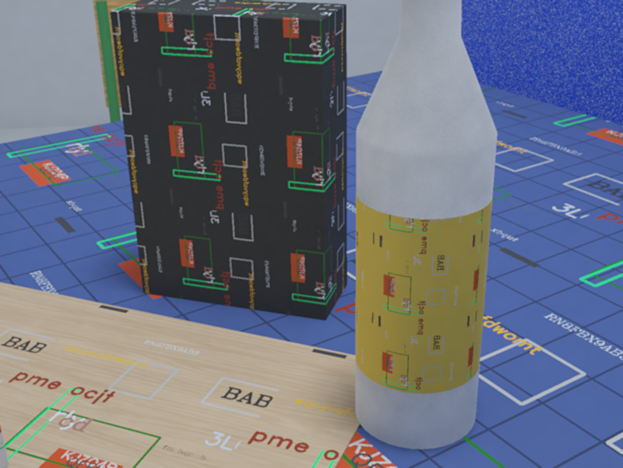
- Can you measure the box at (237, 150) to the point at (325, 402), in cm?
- approximately 18.9 cm
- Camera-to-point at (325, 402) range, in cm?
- approximately 54.9 cm
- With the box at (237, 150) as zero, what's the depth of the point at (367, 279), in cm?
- approximately -12.9 cm
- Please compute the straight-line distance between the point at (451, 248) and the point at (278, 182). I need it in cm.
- approximately 19.0 cm
